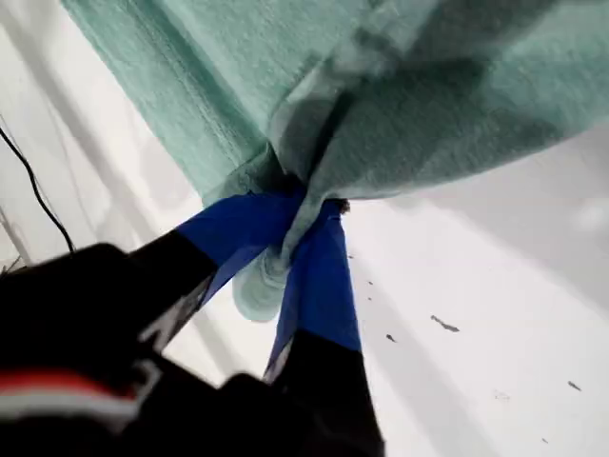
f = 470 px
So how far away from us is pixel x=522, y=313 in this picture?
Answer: Roughly 15.4 cm.
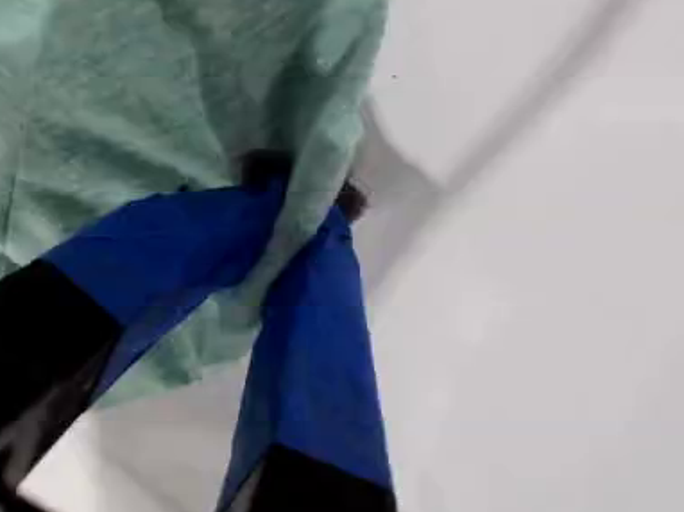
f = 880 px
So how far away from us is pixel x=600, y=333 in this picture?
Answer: Roughly 20.1 cm.
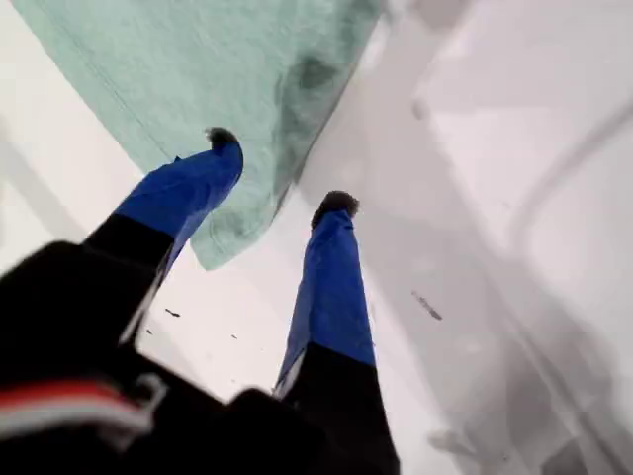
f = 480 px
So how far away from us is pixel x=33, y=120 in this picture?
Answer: Roughly 28.8 cm.
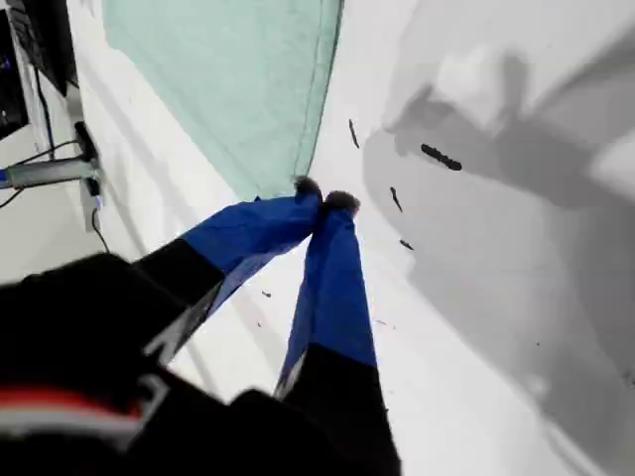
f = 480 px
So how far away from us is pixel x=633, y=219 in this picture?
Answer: Roughly 10.8 cm.
